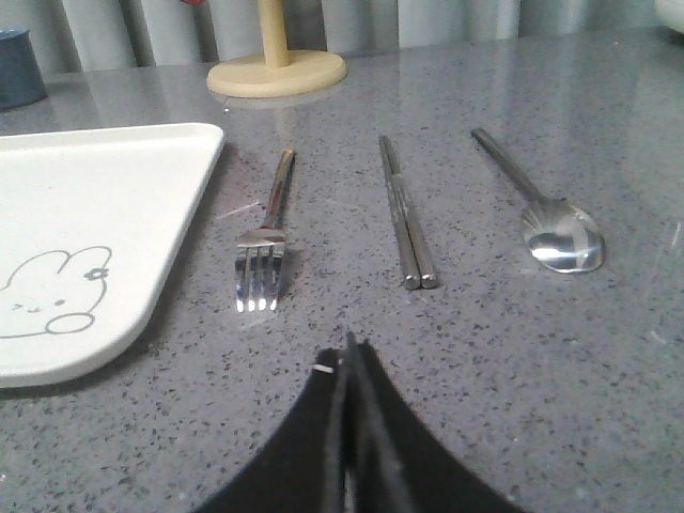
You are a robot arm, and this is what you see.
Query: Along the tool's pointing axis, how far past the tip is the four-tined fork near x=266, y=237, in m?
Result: roughly 0.139 meters
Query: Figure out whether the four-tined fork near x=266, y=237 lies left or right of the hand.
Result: left
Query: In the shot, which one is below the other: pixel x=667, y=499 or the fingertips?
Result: pixel x=667, y=499
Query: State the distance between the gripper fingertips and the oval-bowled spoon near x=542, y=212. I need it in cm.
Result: roughly 19.3 centimeters
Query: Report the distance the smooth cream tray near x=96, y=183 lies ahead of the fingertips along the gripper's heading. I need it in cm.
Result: roughly 25.3 centimeters
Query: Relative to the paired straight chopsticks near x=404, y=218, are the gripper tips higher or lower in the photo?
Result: lower
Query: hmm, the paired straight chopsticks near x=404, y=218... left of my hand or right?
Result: right
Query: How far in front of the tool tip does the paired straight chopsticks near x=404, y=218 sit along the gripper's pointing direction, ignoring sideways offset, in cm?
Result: roughly 17.9 centimeters
